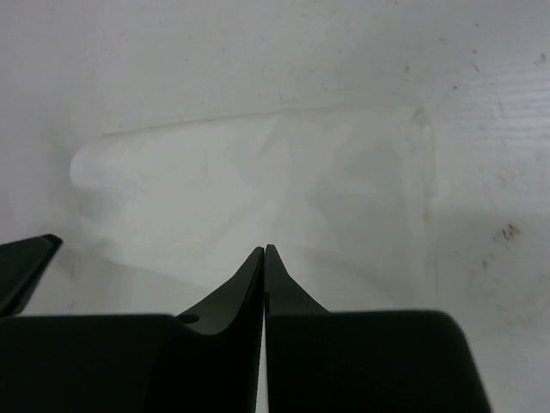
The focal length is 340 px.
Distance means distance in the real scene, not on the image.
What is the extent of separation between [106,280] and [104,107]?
0.19 m

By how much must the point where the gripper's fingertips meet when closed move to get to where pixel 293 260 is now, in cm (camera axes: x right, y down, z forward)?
(1.6, 1.5, 7.8)

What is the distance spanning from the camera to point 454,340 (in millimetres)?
32

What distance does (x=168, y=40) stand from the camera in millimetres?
285

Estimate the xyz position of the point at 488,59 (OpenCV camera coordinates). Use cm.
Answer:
(10.0, -7.1, 15.8)

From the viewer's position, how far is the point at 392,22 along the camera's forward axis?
18.2 cm

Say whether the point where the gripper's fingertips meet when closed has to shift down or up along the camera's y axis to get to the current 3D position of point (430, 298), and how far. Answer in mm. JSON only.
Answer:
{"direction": "down", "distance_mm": 28}

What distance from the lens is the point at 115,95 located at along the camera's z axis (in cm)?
33.6

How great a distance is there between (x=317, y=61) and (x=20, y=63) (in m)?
0.47

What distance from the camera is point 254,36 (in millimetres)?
234

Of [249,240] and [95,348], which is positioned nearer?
[95,348]

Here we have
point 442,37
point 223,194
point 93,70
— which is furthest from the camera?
point 93,70

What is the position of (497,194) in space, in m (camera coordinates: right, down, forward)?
(0.105, -0.007, 0.159)

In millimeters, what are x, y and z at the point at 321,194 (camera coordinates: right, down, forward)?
(28, -10, 212)

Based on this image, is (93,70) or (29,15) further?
(29,15)

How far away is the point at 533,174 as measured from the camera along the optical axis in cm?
15.1

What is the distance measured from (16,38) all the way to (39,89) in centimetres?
10.1

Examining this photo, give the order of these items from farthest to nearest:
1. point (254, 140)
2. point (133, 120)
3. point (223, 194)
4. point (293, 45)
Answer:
point (133, 120) > point (223, 194) > point (254, 140) > point (293, 45)

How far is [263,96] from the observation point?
0.766ft

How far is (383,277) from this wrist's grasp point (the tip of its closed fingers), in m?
0.08

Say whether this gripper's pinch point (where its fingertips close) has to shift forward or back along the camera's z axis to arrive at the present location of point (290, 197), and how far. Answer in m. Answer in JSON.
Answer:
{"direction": "forward", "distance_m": 0.077}

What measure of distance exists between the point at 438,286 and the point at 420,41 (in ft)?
0.42

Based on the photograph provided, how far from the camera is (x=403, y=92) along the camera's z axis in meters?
0.18

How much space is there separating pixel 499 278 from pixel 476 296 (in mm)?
14

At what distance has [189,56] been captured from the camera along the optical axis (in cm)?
27.2

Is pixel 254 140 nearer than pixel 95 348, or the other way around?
pixel 95 348

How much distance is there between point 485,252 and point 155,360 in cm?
17.4
